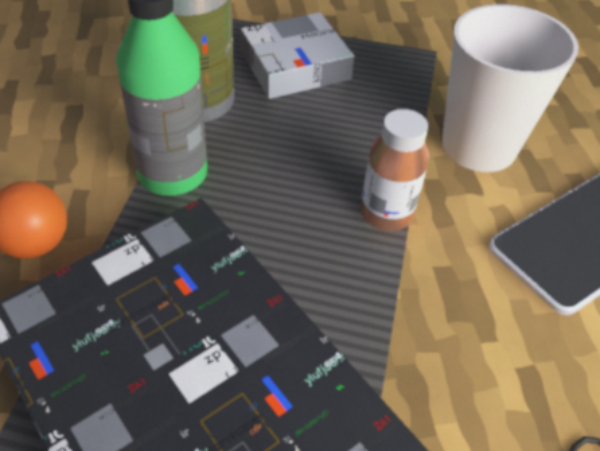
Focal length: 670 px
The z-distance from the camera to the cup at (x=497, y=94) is 19.9 inches.
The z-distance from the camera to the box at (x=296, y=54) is 24.6 inches.
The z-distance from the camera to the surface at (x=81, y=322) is 16.6 inches.
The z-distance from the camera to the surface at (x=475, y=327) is 18.8 inches.
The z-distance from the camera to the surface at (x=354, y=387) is 15.9 inches.
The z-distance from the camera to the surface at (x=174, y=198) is 21.2 inches.
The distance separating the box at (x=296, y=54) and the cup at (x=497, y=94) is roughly 7.9 inches.
